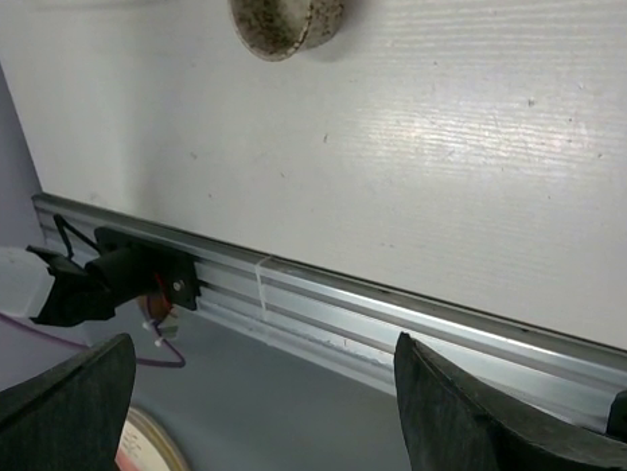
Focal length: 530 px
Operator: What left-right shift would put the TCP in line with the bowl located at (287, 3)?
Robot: Roughly 0.008 m to the right for the bowl located at (287, 3).
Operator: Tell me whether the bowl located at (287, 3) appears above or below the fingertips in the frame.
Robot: In the frame, the bowl located at (287, 3) is above the fingertips.
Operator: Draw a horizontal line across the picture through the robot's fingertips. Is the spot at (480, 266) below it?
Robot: No.
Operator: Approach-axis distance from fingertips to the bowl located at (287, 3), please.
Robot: It's 0.290 m.
